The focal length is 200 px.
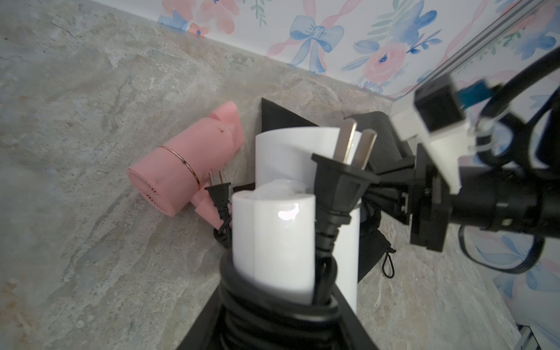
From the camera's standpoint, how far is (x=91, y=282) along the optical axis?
19.3 centimetres

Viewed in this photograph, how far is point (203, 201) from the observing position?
228 millimetres

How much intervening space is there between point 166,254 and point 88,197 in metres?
0.102

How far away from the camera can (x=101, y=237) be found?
0.685ft

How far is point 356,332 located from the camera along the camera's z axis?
6.2 cm

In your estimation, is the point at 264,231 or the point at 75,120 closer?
the point at 264,231

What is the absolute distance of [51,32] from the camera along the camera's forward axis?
268 mm

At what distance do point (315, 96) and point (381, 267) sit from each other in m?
0.387

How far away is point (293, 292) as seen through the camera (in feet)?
0.214

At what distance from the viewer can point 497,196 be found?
17.0 centimetres

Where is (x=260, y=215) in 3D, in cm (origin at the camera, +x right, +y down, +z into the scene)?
(-0.5, 1.1, 6.4)

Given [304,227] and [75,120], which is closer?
[304,227]

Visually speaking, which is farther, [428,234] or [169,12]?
[169,12]

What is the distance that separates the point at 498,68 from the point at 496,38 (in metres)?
0.083

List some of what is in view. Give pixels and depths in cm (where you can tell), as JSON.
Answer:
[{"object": "pink hair dryer", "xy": [181, 169], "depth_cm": 20.9}, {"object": "plug", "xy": [342, 181]}]

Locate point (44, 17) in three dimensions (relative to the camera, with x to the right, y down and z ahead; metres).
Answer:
(-0.321, -0.209, 0.272)

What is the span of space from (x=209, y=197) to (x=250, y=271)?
7.02 inches

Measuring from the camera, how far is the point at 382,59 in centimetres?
58.5
